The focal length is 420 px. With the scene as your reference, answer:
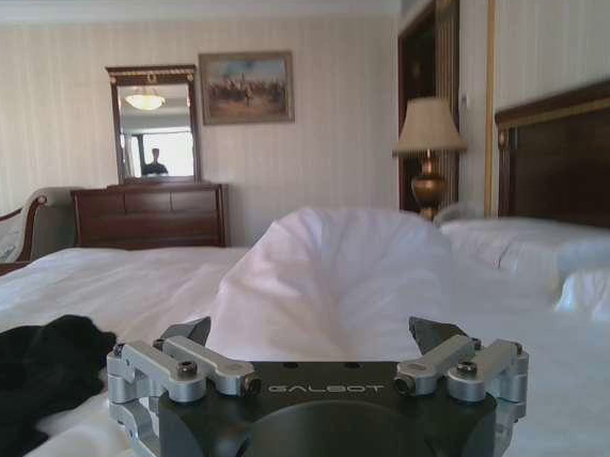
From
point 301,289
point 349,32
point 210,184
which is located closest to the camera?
point 301,289

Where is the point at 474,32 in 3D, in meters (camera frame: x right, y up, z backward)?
(0.962, 1.114, -2.394)

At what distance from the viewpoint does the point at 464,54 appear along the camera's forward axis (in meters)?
2.535

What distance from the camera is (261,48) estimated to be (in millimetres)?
3617

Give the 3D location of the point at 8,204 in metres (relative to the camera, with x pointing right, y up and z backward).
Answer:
(-2.599, 0.211, -3.547)

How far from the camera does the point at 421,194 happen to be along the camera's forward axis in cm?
256.3

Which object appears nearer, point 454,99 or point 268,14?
point 454,99

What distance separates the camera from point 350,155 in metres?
3.797

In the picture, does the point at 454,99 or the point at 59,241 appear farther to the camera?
the point at 59,241

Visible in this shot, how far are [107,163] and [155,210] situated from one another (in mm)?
803

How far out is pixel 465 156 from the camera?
8.426 ft

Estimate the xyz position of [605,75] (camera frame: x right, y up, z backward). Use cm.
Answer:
(106.5, 54.5, -151.2)

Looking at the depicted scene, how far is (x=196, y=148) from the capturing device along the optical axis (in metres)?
3.616

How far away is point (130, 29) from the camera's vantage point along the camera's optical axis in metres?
3.492

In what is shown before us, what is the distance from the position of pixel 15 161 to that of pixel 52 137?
391 mm

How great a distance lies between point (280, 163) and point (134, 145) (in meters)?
1.280

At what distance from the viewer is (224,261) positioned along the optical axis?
4.782 feet

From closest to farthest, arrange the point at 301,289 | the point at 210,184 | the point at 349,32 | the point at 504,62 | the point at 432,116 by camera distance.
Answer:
the point at 301,289 < the point at 504,62 < the point at 432,116 < the point at 210,184 < the point at 349,32

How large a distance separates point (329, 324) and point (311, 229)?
204mm

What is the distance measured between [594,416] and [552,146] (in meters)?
1.466

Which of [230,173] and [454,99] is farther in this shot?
[230,173]

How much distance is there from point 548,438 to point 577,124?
4.788ft

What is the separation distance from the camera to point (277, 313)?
0.365 m
